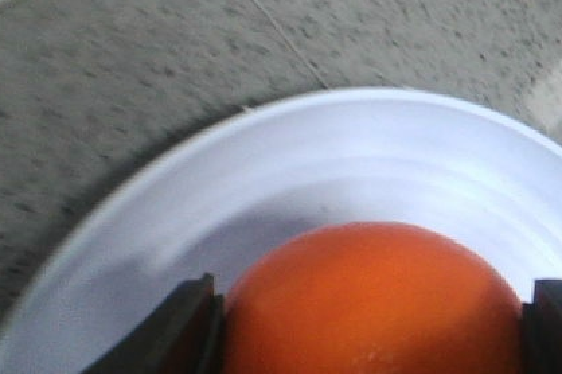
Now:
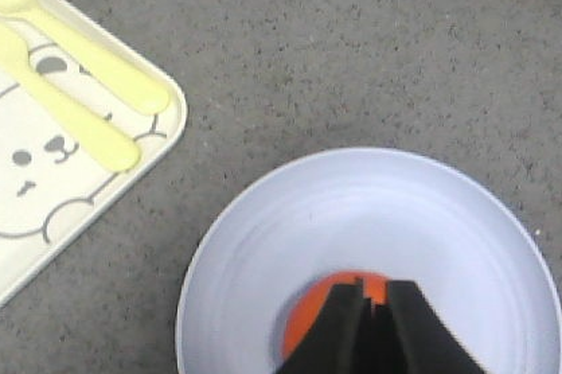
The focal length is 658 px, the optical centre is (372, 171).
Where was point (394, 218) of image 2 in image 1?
[472, 249]
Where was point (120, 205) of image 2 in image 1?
out of view
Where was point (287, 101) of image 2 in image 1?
out of view
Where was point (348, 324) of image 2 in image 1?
on the gripper
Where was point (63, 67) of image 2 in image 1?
out of view
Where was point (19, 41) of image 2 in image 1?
out of view
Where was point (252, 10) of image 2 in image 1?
out of view
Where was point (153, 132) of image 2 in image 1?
out of view
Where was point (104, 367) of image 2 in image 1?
out of view
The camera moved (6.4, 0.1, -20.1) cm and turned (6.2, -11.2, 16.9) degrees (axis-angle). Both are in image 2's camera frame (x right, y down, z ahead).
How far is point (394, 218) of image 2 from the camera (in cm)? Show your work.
In image 1: (472, 249)
Lens distortion: small
With the camera's turn undone = (472, 249) rotated by (-6.2, 11.2, -16.9) degrees = (642, 273)
Parallax in x = 642 - 394 = 248 px
Pixels from centre = 642 - 372 = 270 px
Depth = (focal length * move right - pixels from centre * move ahead) / parallax = (658 * 6.4 - 270 * (-20.1)) / 248 = (4211.2 - (-5427)) / 248 = 9638.2 / 248 = 38.9 cm
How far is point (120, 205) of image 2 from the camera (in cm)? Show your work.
In image 1: out of view, so can't triangulate
Depth ~ 37.2 cm
